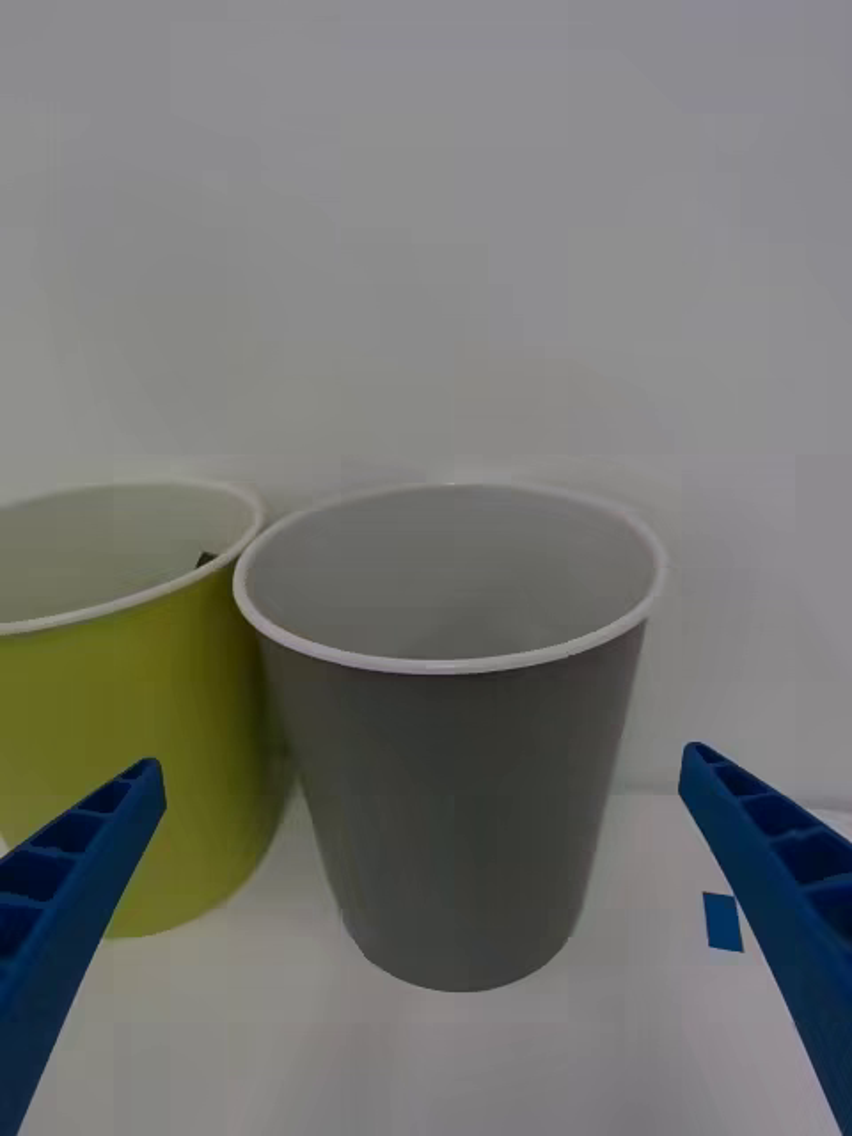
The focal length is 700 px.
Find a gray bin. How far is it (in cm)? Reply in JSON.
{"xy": [453, 712], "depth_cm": 26.8}
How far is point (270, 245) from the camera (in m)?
0.396
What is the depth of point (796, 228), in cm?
34.2
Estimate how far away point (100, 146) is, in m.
0.395
